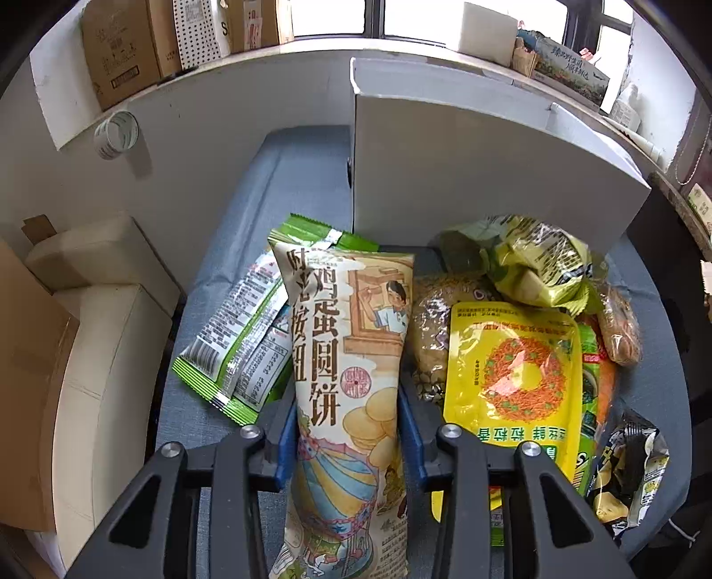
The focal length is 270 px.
Which of the two, the surface at <146, 439> or the surface at <504, 187>, is further from the camera? Tell me briefly.
The surface at <146, 439> is more distant.
Compare the depth of the surface at <559, 454> and the surface at <567, 173>. Which is farther? Tell me briefly.
Probably the surface at <567, 173>.
how far away is the surface at <403, 303> from the camera in this shot
No need to be exact. Tell me briefly.
11 cm, roughly.
